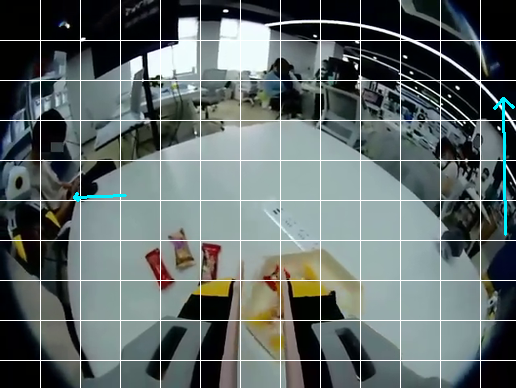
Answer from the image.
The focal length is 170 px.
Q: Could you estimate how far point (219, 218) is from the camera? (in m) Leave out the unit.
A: 0.373
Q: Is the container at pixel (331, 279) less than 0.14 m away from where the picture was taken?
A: no
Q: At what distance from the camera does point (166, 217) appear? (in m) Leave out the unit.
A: 0.357
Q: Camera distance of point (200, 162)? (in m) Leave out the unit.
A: 0.524
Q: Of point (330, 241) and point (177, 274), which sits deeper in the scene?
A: point (330, 241)
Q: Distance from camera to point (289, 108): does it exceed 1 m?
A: yes
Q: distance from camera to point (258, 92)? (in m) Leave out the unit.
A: 3.696
